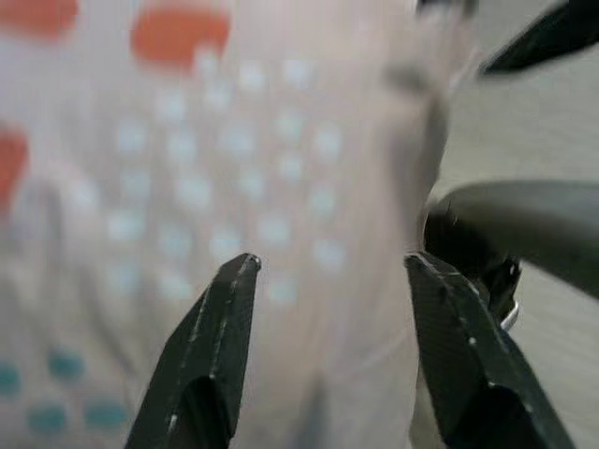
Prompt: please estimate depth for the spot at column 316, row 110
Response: 22.1 cm

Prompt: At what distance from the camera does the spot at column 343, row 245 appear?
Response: 19.5 cm

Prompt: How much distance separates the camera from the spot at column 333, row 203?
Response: 20.2 cm

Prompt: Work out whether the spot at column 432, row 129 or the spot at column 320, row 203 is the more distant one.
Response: the spot at column 432, row 129

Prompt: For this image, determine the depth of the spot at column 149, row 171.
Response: 18.9 cm

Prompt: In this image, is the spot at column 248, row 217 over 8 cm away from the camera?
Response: yes

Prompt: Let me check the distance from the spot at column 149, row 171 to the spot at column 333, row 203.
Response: 9.4 cm

